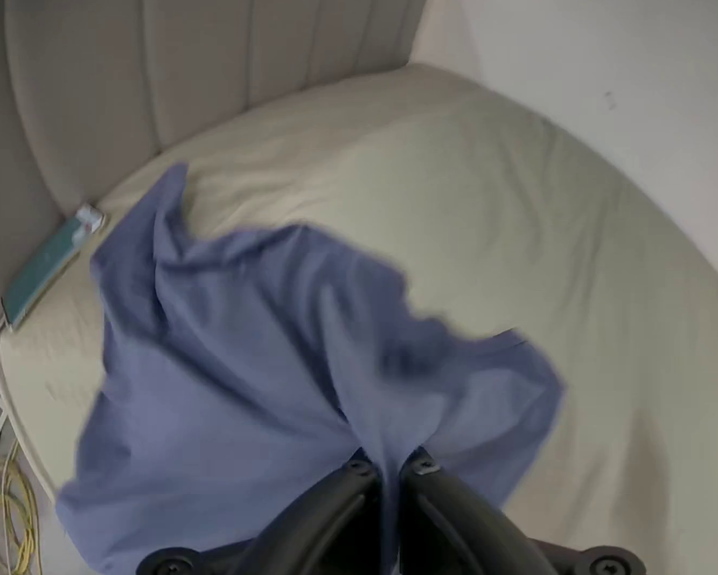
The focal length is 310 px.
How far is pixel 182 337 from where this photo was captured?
0.205 m

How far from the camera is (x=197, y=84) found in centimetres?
32.2

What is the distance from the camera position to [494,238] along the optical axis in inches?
12.70

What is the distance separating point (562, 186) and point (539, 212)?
145 millimetres

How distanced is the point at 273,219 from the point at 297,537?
0.909 feet

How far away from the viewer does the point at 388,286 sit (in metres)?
0.258

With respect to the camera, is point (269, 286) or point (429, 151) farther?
point (429, 151)

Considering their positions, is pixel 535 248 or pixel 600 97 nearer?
pixel 535 248

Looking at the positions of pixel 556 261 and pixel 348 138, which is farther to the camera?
pixel 348 138

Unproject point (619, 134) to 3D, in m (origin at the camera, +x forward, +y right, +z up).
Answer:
(0.591, 0.712, 0.467)

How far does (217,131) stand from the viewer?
0.387 metres

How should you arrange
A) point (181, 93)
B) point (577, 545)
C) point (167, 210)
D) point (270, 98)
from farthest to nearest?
point (270, 98), point (181, 93), point (167, 210), point (577, 545)

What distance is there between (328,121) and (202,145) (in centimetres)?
18.7

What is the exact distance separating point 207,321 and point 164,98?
1.015ft

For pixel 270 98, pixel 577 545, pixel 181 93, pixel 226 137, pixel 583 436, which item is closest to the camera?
pixel 577 545

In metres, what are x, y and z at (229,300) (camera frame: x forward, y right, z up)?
(0.224, -0.100, -0.008)

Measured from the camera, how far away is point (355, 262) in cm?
26.5

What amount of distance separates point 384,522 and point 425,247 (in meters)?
0.254

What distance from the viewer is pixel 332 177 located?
0.341 meters

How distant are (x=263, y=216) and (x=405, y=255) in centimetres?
14.3

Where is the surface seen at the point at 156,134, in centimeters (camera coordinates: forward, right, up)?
(31.7, -26.5, 20.5)

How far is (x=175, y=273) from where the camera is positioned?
0.754 feet

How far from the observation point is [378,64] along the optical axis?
25.20 inches
